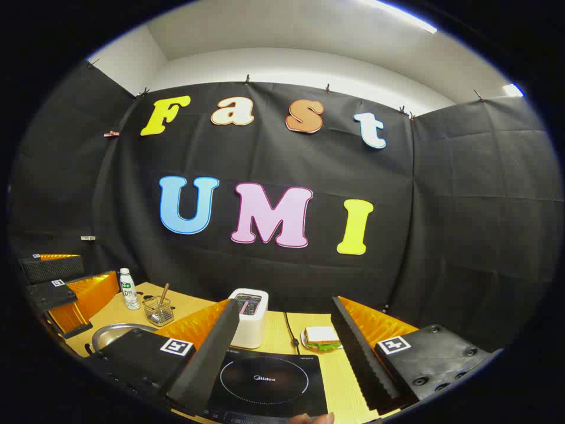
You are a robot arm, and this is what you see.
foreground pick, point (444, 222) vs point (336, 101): point (444, 222)
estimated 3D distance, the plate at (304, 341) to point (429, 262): 80.2 centimetres
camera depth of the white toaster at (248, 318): 46.1 centimetres
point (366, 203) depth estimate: 96.0 centimetres
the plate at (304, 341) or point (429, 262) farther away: point (429, 262)
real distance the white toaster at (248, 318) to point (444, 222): 105.7 centimetres
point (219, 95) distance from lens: 100.2 centimetres
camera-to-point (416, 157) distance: 100.3 centimetres
